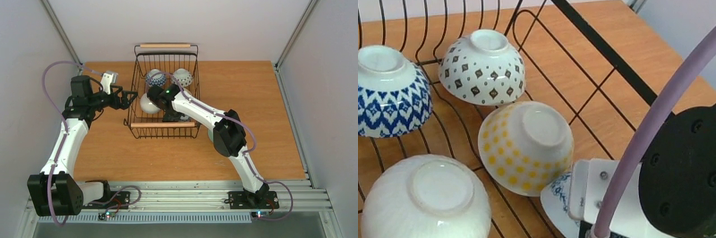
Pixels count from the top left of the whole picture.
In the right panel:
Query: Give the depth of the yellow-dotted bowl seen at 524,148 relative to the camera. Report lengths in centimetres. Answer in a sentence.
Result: The camera is separated from the yellow-dotted bowl seen at 524,148 by 36.6 centimetres.
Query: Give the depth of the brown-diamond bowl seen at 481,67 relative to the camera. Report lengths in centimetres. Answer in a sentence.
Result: The camera is separated from the brown-diamond bowl seen at 481,67 by 40.8 centimetres.
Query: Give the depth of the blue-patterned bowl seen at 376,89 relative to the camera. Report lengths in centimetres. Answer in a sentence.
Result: The camera is separated from the blue-patterned bowl seen at 376,89 by 33.3 centimetres.
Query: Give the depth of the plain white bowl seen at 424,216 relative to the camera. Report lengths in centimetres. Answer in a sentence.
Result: The camera is separated from the plain white bowl seen at 424,216 by 27.2 centimetres.
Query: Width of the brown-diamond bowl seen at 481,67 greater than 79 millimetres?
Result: yes
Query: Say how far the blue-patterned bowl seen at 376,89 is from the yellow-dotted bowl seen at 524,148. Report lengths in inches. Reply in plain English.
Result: Straight-line distance, the blue-patterned bowl seen at 376,89 to the yellow-dotted bowl seen at 524,148: 6.2 inches.
